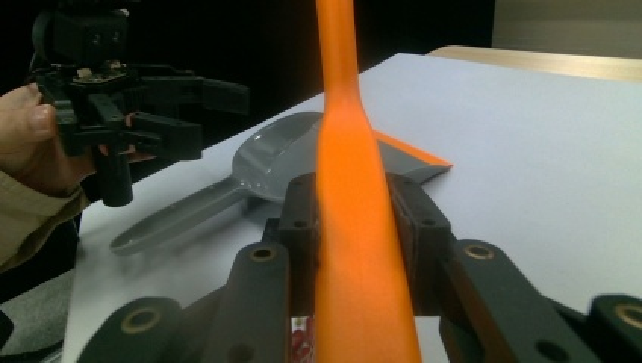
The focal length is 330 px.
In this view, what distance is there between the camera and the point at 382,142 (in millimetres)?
312

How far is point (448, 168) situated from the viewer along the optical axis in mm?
262

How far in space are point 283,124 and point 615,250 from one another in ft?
0.975

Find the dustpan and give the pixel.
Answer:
[280,155]

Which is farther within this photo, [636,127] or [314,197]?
[636,127]

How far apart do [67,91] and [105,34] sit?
51 mm

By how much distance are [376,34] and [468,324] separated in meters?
0.940

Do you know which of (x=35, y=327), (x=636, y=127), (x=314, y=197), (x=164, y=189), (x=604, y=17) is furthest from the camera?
(x=35, y=327)

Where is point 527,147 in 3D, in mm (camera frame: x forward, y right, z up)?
(260, 166, 28)

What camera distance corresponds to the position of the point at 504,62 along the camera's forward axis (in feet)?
1.438

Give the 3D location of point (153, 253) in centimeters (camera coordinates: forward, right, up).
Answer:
(28.1, -14.3, -6.1)

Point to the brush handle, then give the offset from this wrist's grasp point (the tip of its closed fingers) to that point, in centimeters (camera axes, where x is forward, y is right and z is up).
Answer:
[356, 188], offset (-2.1, 0.1, 0.6)

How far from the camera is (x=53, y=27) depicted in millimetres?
208

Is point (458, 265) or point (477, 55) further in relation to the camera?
point (477, 55)

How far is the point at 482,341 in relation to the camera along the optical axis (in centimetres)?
5.3

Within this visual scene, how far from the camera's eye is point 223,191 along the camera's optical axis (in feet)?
0.857

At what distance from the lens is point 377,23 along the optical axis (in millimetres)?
877

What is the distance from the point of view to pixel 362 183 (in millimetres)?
92

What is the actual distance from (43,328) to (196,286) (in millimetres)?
1365
